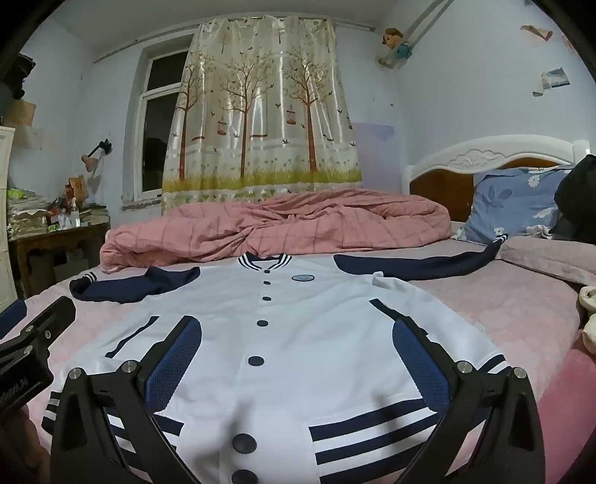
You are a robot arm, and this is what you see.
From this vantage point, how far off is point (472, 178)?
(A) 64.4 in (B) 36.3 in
B

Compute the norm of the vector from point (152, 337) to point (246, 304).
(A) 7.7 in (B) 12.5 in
A

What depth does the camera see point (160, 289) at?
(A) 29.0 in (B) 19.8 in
B

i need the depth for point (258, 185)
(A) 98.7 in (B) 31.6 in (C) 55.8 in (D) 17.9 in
C

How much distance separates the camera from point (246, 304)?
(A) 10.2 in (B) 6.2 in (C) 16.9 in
C

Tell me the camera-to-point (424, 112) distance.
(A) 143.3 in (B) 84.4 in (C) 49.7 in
C

